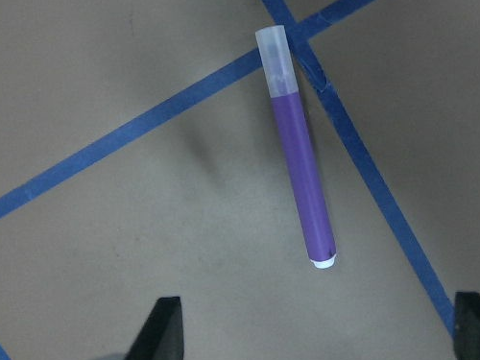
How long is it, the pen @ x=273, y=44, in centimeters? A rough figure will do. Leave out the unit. 13
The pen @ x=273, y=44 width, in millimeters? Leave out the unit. 14
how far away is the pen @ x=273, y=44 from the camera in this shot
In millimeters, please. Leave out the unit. 227
